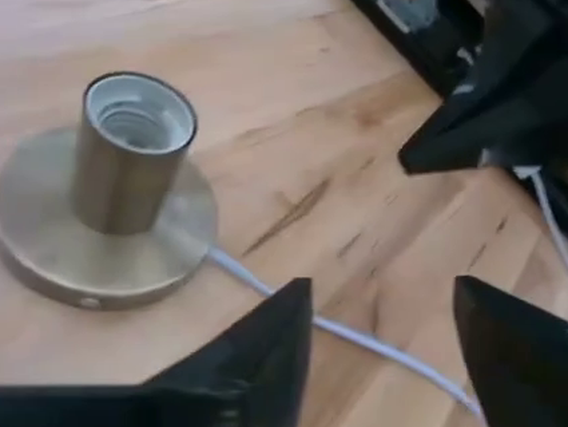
I want the one farther from the camera, point column 275, row 209 or point column 495, row 137. Point column 275, row 209
closer one? point column 193, row 190 / point column 6, row 362 Point column 6, row 362
quick q: point column 104, row 315 farther from cam than point column 265, row 18? (Y/N) N
camera to point column 330, row 328 distance pls Approx. 0.248 m
Next, the distance between point column 6, row 362 and point column 330, row 328. Approx. 0.150 m
